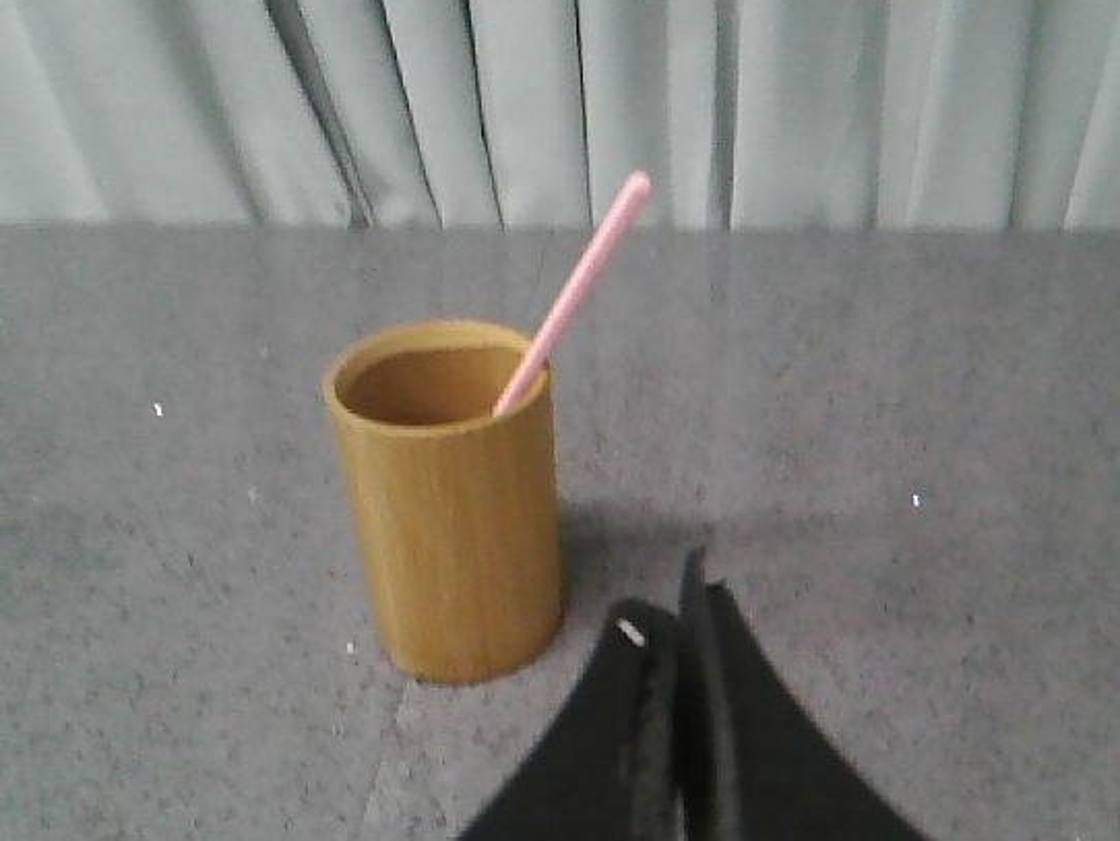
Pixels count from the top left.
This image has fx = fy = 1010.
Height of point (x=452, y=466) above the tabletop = 12 cm
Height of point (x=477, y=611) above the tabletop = 4 cm
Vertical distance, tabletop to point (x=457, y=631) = 3 cm
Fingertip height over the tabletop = 24 cm
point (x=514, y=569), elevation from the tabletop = 6 cm
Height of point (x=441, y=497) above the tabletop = 10 cm
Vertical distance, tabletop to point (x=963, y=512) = 0 cm
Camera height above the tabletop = 33 cm
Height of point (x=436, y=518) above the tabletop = 9 cm
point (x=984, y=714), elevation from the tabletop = 0 cm
